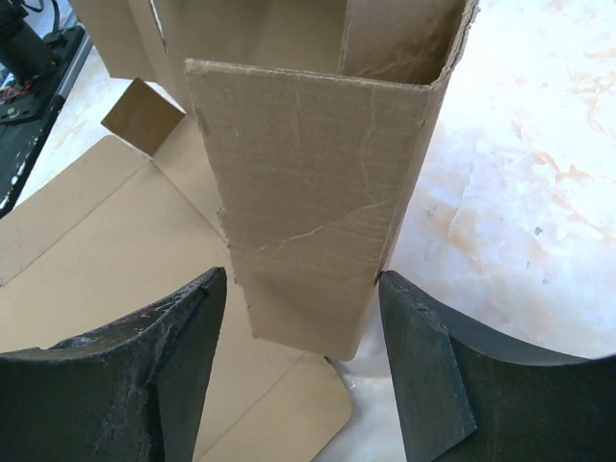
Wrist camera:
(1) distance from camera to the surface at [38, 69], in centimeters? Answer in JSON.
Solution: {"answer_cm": 52.0}
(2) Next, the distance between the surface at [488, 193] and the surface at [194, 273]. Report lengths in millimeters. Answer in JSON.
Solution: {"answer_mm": 240}
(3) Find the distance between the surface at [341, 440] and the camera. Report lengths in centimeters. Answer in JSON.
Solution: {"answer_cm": 22.7}
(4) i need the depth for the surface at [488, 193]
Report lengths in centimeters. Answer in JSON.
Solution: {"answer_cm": 28.2}
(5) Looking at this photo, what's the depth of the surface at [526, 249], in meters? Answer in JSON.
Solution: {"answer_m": 0.254}
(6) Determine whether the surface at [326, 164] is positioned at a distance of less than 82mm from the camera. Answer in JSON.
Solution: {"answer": false}
